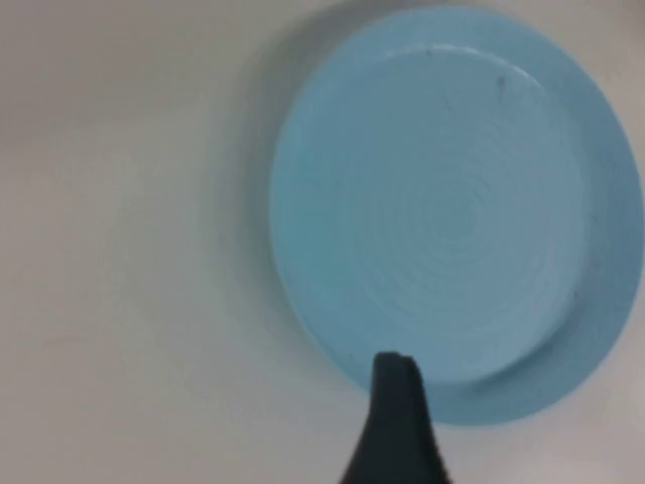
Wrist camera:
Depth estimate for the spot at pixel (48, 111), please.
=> 25.3 centimeters
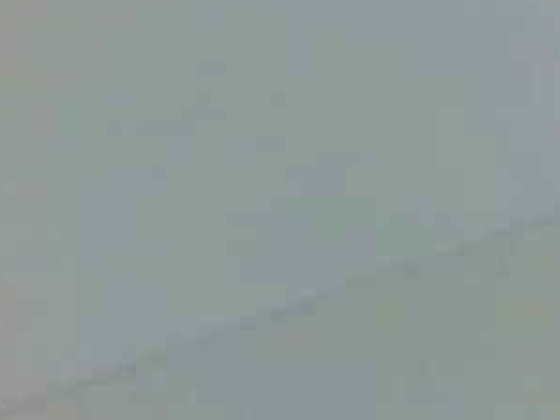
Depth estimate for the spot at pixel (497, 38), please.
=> 57.8 centimeters
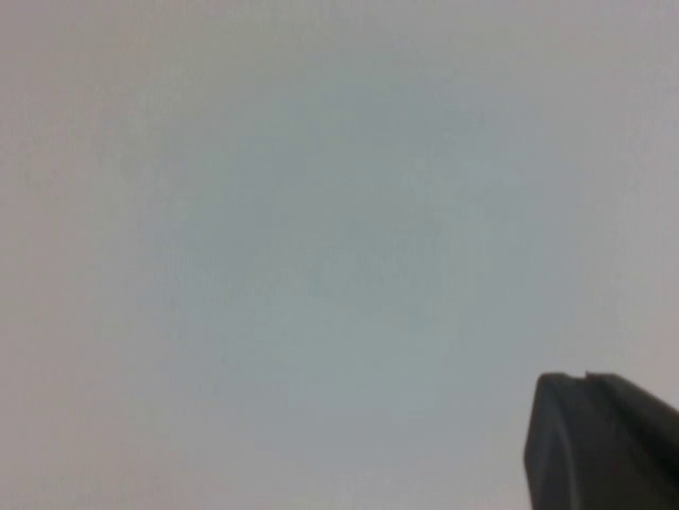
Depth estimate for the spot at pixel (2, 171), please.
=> 34.0 centimeters
